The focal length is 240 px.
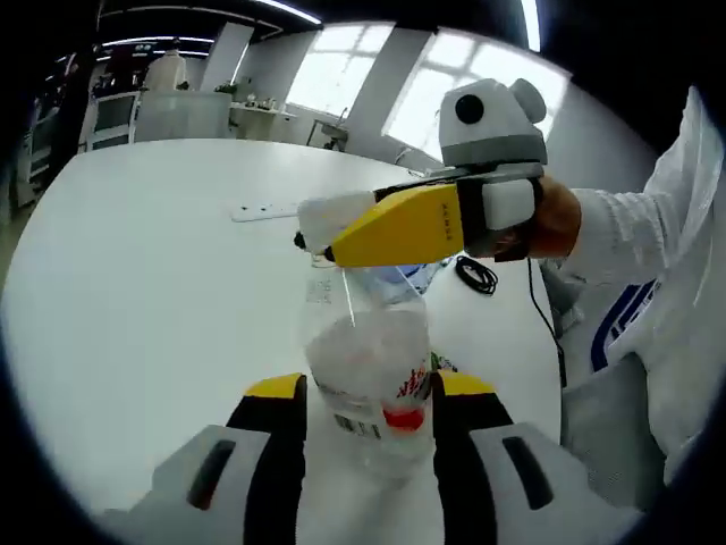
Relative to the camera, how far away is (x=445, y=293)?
0.391 meters

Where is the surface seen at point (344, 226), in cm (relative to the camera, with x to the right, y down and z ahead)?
(-0.9, -1.6, 8.4)

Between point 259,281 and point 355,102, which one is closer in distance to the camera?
point 259,281

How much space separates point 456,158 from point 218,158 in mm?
602

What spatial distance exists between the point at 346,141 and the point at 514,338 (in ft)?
10.318

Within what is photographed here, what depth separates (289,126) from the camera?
2794 millimetres

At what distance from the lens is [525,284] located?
2.179ft

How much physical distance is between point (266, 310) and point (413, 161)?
269.1 centimetres

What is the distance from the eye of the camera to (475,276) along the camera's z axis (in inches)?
20.09

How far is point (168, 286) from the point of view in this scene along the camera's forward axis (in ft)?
0.578

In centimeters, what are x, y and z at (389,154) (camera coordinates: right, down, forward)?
(23.4, -138.5, 262.6)

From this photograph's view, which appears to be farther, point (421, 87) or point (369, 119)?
point (369, 119)

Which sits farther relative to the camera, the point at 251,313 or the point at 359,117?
the point at 359,117

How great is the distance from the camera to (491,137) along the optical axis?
0.402 feet

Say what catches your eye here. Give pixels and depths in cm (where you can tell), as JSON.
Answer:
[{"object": "white power strip", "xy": [263, 210], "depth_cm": 36.2}, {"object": "black cable", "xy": [477, 276]}, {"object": "clear plastic bottle", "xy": [365, 341]}, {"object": "white table", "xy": [159, 261]}]

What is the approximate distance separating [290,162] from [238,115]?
4.039 metres

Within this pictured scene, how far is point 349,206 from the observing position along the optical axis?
8.3cm

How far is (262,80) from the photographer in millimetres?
3600
